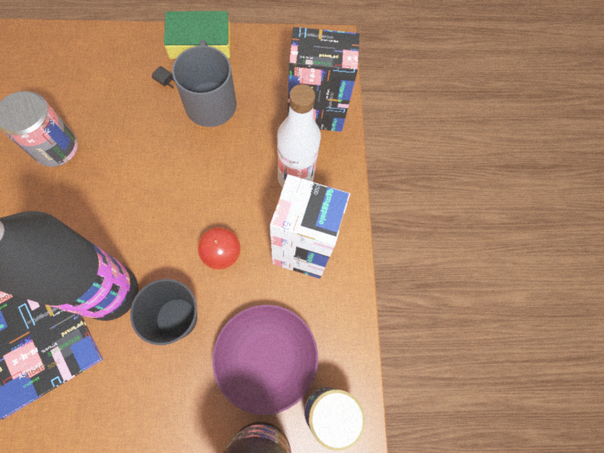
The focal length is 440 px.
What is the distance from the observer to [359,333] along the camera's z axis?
66.8 cm

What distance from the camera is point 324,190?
527 millimetres

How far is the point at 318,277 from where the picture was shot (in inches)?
26.94

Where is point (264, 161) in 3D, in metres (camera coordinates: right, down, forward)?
(-0.063, -0.110, 0.750)

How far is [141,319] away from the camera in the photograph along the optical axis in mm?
606

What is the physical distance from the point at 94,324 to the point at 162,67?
17.69 inches

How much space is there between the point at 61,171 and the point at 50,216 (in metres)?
0.310

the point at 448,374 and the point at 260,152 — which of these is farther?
the point at 448,374

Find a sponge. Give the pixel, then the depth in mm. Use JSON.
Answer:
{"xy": [195, 30], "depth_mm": 780}

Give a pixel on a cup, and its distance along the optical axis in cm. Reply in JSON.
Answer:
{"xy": [164, 312], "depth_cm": 66.0}

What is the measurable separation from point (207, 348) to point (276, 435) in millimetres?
175

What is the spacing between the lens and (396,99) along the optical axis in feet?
6.041

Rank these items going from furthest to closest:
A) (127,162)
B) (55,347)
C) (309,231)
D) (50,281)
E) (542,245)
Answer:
(542,245) > (127,162) > (55,347) > (309,231) > (50,281)

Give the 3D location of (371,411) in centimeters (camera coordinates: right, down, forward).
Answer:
(9.9, 26.6, 63.4)

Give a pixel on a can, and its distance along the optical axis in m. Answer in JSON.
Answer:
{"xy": [334, 418], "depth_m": 0.516}

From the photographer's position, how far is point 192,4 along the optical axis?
1.946 m

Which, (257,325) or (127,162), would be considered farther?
(127,162)

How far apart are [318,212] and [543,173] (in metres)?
1.578

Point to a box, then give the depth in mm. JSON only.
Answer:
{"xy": [325, 72], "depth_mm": 627}

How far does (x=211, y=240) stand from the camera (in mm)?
643

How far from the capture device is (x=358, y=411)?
1.705ft
